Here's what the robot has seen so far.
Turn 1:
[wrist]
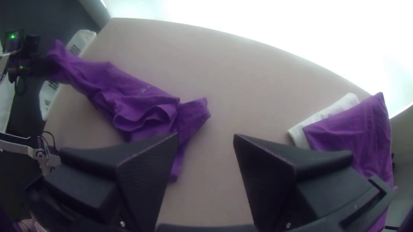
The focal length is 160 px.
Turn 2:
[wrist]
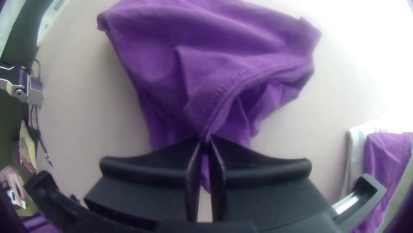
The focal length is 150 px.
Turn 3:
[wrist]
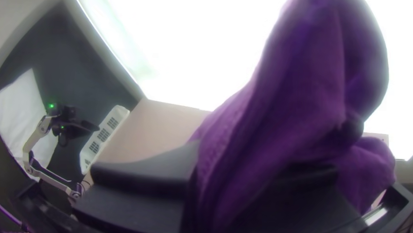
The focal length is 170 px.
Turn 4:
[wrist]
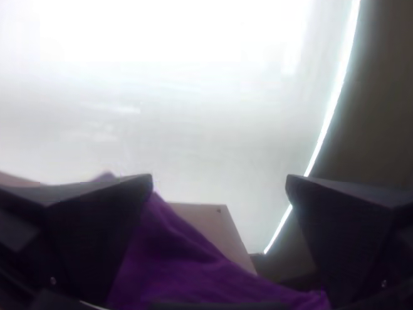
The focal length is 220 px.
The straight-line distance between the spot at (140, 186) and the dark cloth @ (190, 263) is 11.4 cm.
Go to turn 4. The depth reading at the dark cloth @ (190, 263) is 17.5 cm.
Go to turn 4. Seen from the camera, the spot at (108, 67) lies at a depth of 38.2 cm.
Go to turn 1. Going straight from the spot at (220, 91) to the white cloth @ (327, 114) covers 24.7 cm.
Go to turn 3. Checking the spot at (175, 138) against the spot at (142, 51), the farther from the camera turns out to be the spot at (142, 51).
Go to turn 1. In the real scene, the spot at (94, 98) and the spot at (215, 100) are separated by 34.7 cm, point to point.
